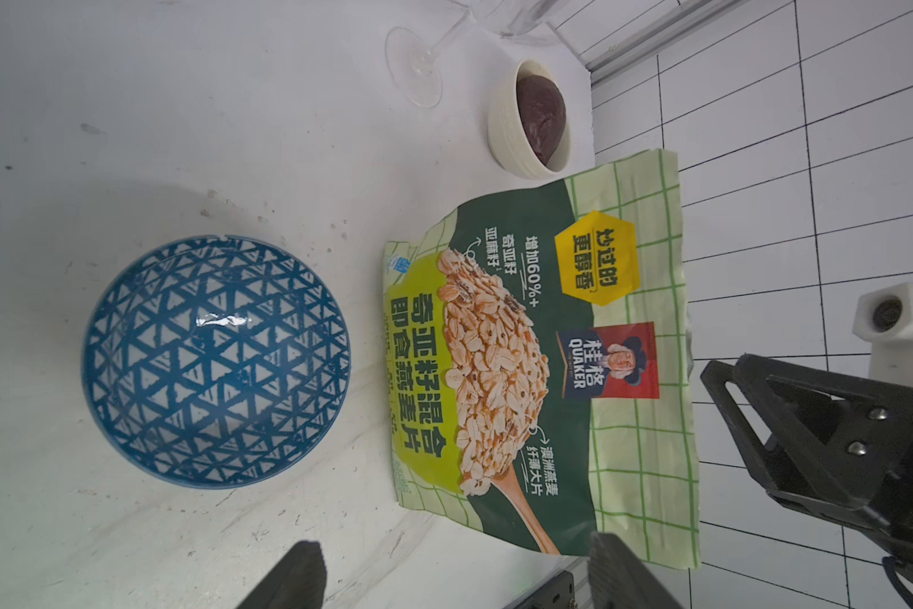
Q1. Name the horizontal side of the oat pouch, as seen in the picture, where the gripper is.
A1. Left

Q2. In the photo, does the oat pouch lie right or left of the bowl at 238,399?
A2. Right

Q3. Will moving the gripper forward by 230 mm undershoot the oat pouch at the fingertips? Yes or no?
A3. No

